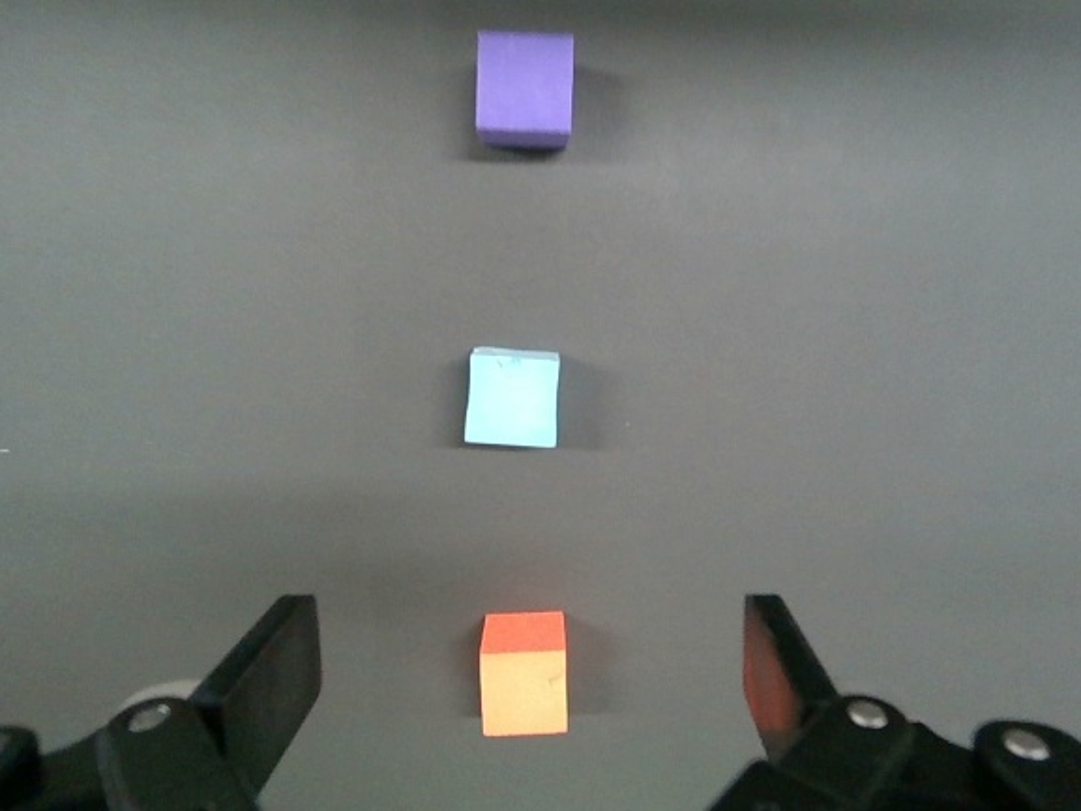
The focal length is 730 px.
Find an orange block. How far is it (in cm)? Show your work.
Location: (525, 673)
Opposite edges: (478, 674), (568, 674)
Size in the image = 568 − 478 = 90 px
Actual size ≈ 6.4 cm
Depth = focal length × actual size / size in the image = 730 × 6.4 / 90 = 51.9 cm
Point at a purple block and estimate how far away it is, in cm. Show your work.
Location: (525, 90)
Opposite edges: (477, 89), (572, 92)
Size in the image = √((572 − 477)² + (92 − 89)²) = 95 px
Actual size ≈ 6.2 cm
Depth = focal length × actual size / size in the image = 730 × 6.2 / 95 = 47.6 cm
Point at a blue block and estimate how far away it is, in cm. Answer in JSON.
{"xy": [514, 399], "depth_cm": 50.7}
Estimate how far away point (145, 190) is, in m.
0.518
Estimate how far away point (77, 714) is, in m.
0.562
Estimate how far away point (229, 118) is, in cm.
51.5
